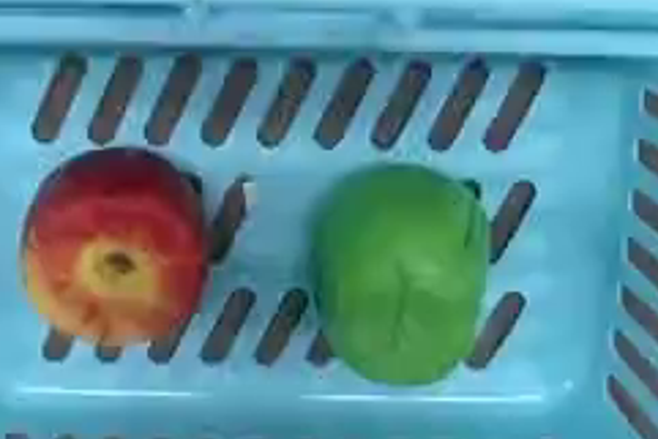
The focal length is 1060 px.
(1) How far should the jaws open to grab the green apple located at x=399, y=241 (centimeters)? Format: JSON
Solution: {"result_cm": 5.9}
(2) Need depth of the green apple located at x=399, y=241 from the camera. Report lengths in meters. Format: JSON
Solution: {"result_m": 0.353}
